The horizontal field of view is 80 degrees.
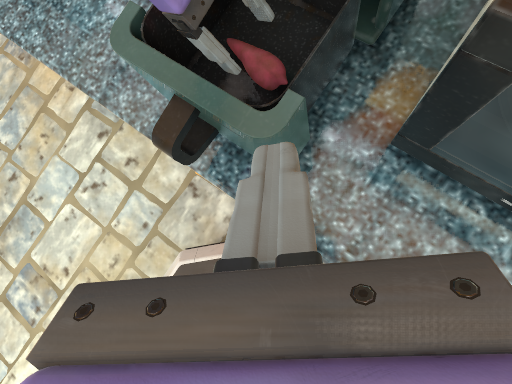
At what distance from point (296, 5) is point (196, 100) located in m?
0.28

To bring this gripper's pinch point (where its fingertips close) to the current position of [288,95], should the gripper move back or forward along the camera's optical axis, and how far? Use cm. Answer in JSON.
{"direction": "forward", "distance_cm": 17.4}

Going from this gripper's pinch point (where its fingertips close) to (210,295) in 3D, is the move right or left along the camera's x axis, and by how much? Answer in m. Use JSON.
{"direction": "left", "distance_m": 0.021}

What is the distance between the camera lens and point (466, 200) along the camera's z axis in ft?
1.40

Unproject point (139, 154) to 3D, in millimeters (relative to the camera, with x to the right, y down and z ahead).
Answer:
(-562, -181, 1466)

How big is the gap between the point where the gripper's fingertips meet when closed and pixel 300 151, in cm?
30.9

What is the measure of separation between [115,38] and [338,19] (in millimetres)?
275

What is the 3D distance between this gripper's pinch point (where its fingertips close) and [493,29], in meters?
0.17

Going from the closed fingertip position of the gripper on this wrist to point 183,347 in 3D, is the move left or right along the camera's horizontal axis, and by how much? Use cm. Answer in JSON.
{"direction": "left", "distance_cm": 2.5}

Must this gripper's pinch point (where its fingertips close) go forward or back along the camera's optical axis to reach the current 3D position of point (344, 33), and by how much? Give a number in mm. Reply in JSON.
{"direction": "forward", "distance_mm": 236}

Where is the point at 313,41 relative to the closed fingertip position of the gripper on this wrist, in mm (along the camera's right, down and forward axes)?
(78, -223, 322)

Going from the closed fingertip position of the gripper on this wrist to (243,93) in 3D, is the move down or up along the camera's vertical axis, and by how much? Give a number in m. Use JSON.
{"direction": "up", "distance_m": 0.146}

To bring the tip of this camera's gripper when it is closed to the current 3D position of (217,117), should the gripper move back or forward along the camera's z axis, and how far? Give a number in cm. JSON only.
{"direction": "forward", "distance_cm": 19.0}

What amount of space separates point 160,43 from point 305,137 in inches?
9.70

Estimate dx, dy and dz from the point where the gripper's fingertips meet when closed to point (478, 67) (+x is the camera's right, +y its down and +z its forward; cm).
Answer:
(15.3, -8.0, 7.2)

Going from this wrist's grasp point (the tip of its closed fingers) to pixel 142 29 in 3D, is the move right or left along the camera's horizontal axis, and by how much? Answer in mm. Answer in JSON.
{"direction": "left", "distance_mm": 158}

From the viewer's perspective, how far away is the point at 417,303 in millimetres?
55

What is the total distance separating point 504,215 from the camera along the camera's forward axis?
0.41 meters

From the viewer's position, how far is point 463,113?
0.925ft

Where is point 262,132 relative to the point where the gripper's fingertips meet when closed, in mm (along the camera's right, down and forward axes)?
(-4, -52, 174)
